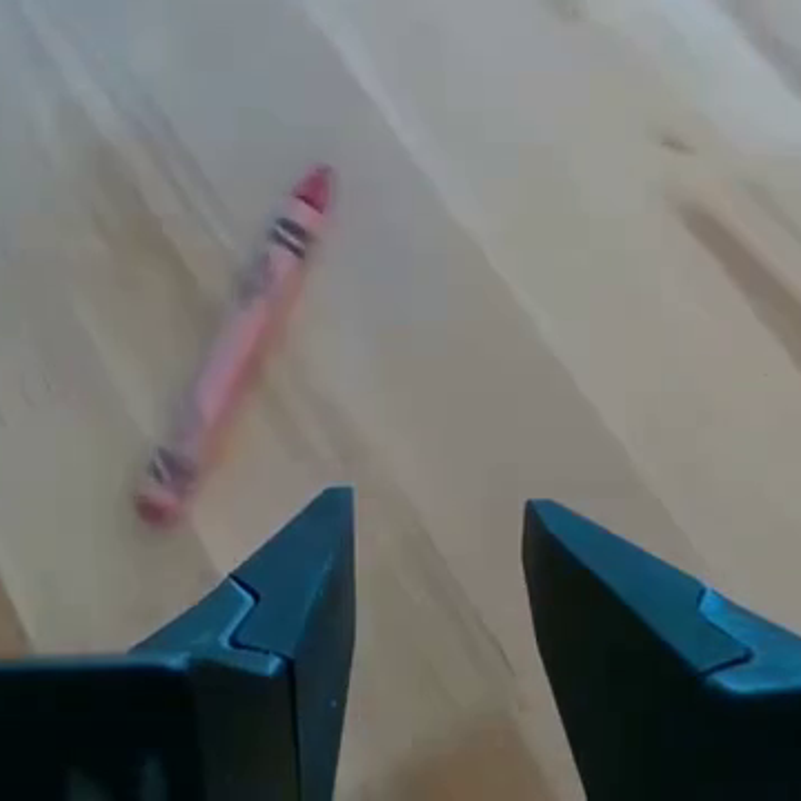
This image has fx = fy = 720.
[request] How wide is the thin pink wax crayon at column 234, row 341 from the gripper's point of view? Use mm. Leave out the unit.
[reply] 14
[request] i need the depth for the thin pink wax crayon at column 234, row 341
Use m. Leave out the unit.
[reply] 0.172
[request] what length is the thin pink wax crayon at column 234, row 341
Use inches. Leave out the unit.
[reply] 3.8
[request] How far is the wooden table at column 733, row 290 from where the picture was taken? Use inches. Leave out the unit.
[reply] 6.5
